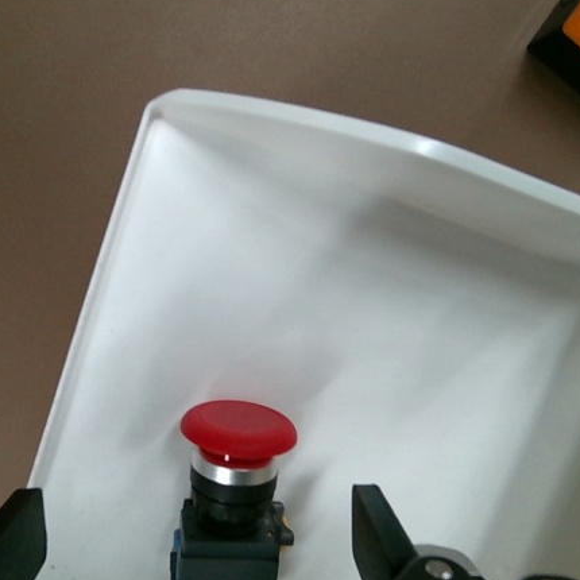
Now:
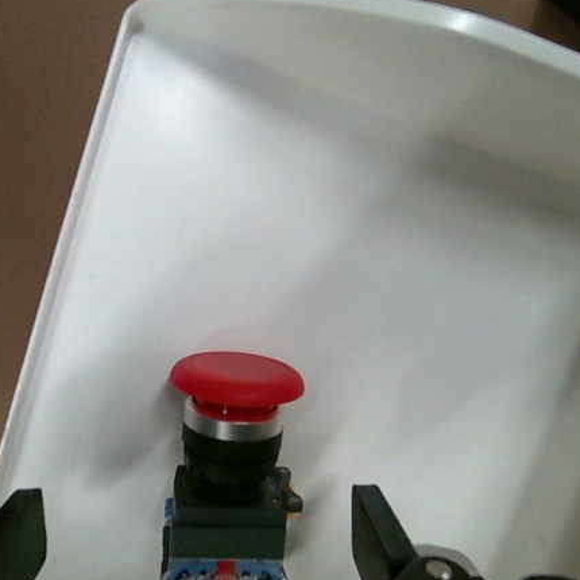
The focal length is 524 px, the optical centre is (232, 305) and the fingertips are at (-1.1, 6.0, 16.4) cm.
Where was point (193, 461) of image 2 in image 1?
[199, 500]
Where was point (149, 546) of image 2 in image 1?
[157, 570]
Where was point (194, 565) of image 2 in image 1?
out of view
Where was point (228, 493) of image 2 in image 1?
[229, 528]
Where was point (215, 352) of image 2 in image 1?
[220, 401]
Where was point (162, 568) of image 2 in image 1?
out of view
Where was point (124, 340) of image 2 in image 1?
[140, 389]
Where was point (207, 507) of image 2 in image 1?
[210, 540]
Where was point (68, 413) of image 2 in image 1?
[89, 451]
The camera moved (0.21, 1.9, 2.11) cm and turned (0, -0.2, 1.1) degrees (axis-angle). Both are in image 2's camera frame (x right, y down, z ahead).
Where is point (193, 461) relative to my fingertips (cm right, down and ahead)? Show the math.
In image 1: (199, 500)
Lens distortion: small
With the camera's turn undone = (199, 500) rotated by (0, 0.2, -1.1) degrees = (205, 501)
Shift in y = 501 − 461 = 40 px
Pixels from centre = 501 − 305 = 196 px
Depth = (focal length × move down − pixels from centre × move ahead) / shift = (524 × 1.9 − 196 × 2.11) / 40 = (995.6 − 413.56) / 40 = 582.04 / 40 = 14.6 cm
Right of the camera = (x − centre x) × depth / focal length = (193 − 232) × 14.6 / 524 = -1.1 cm
Down from the camera = (y − centre y) × depth / focal length = (461 − 305) × 14.6 / 524 = 4.3 cm
From the fingertips = (right, down, depth) − fingertips = (-1.1, 4.3, 14.6) − (-1.1, 6.0, 16.4) = (0.0, -1.7, -1.8) cm
Between the fingers? maybe
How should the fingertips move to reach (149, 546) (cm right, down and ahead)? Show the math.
In image 1: (157, 570)
Lens distortion: small
With the camera's turn undone = (157, 570) rotated by (0, 0.2, -1.1) degrees = (164, 571)
Shift in y = 571 − 546 = 25 px
Pixels from centre = 571 − 305 = 266 px
Depth = (focal length × move down − pixels from centre × move ahead) / shift = (524 × 1.9 − 266 × 2.11) / 25 = (995.6 − 561.26) / 25 = 434.34 / 25 = 17.4 cm
Right of the camera = (x − centre x) × depth / focal length = (149 − 232) × 17.4 / 524 = -2.8 cm
Down from the camera = (y − centre y) × depth / focal length = (546 − 305) × 17.4 / 524 = 8.0 cm
From the fingertips = (right, down, depth) − fingertips = (-2.8, 8.0, 17.4) − (-1.1, 6.0, 16.4) = (-1.7, 2.0, 1.0) cm
Between the fingers? no
